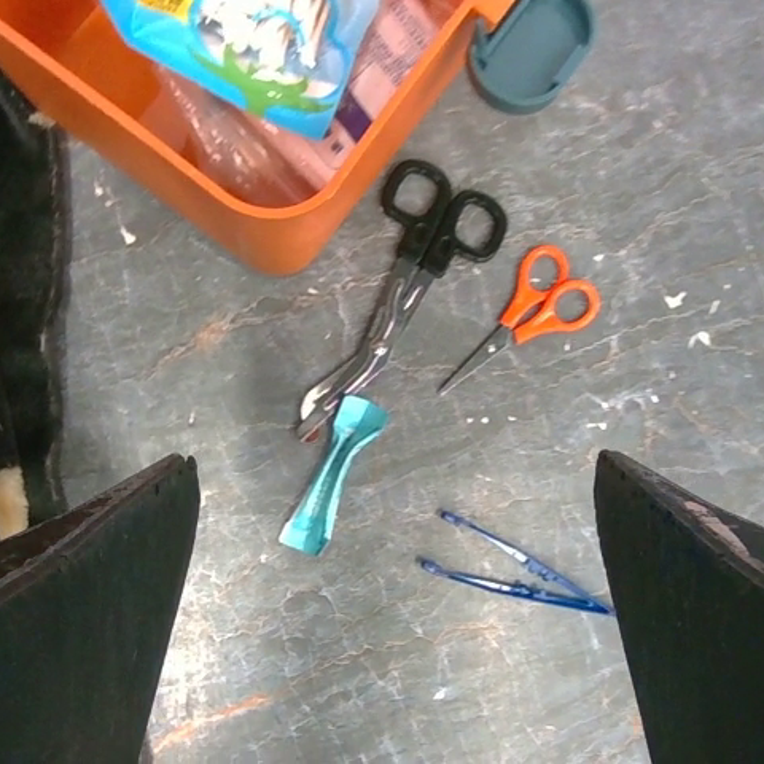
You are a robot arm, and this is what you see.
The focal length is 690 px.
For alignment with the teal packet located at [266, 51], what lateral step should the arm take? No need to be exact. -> 4 centimetres left, roughly.
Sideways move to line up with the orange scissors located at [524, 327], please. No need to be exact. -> It's 6 centimetres right.
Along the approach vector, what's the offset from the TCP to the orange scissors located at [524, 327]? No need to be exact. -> Close to 15 centimetres.
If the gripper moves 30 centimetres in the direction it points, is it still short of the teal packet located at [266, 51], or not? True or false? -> false
